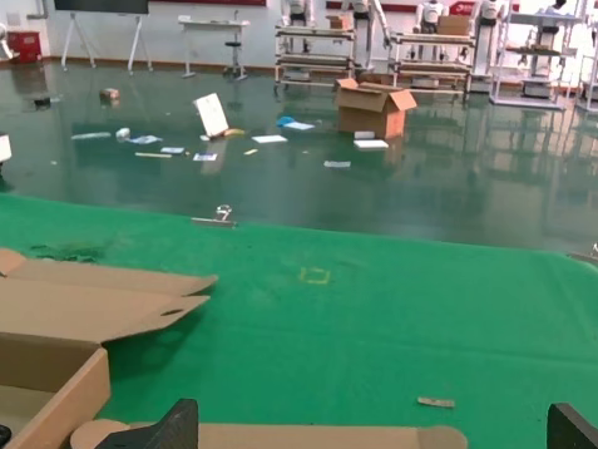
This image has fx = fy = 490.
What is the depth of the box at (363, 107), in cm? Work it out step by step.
Actual span ~ 61.8 cm
Opposite edges: (336, 103), (404, 115)
Apparent span = sqrt((404 - 336)**2 + (115 - 103)**2) = 69 px
Depth = focal length * actual span / apparent span = 490 * 61.8 / 69 = 438.9 cm
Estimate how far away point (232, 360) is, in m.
0.492
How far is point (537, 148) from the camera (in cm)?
421.5
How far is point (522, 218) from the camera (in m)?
2.942
